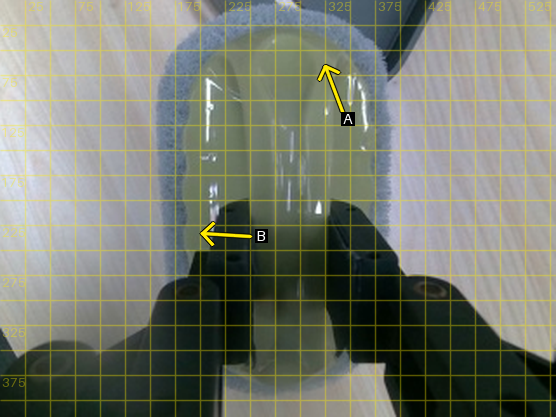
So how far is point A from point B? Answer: 61 millimetres
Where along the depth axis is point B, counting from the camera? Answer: 119 millimetres
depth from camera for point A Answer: 98 millimetres
